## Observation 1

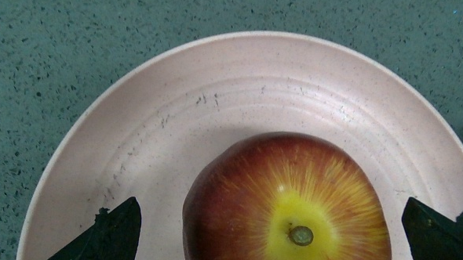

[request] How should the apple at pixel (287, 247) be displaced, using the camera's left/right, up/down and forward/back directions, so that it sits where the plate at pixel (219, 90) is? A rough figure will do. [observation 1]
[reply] 0.03 meters to the left, then 0.06 meters up, then 0.07 meters forward
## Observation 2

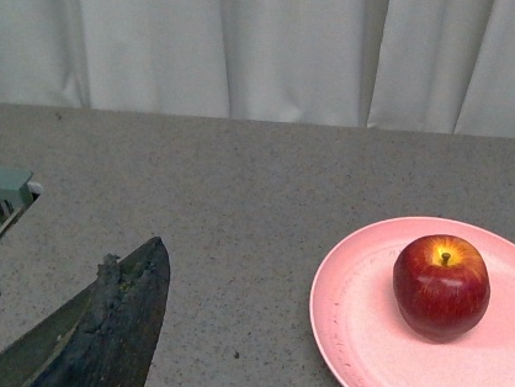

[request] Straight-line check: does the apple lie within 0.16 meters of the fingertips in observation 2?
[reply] No
